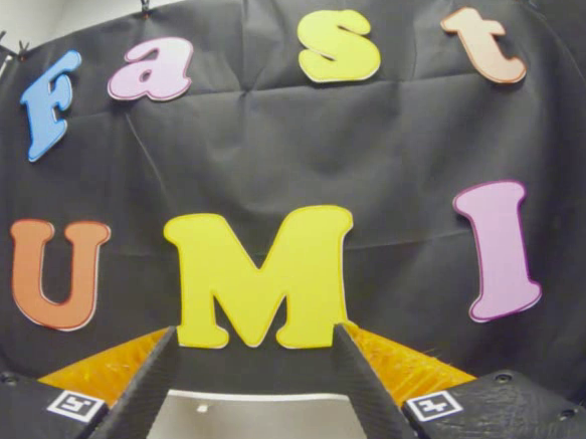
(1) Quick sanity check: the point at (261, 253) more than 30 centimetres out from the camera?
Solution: Yes.
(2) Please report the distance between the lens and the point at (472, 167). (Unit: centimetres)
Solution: Approx. 55.3 centimetres.
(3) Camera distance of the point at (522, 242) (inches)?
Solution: Approx. 20.0 inches.
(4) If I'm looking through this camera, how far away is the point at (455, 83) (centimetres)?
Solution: Approx. 57.4 centimetres.
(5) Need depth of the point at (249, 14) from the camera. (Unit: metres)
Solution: Approx. 0.656 metres.
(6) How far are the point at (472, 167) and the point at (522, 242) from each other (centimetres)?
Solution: Approx. 19.9 centimetres.
